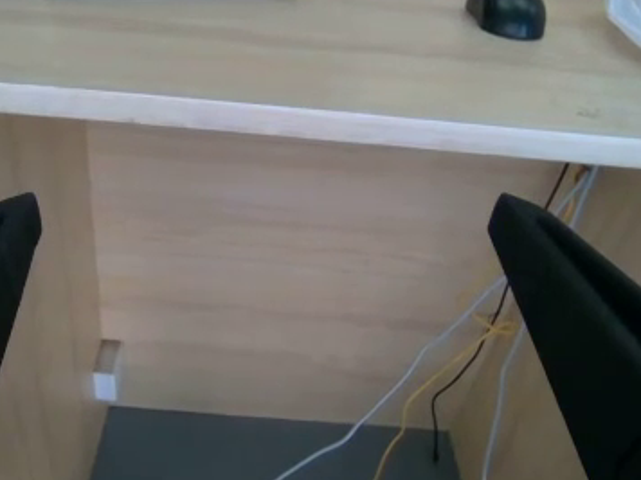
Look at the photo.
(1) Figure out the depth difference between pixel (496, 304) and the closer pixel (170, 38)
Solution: 70.0 cm
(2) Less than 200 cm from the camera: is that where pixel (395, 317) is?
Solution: yes
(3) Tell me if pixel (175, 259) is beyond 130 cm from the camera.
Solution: no
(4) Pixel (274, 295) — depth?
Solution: 107.4 cm
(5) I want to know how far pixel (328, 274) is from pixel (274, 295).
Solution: 10.6 cm
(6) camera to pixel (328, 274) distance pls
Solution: 105.2 cm
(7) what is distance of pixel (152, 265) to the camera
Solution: 100.8 cm
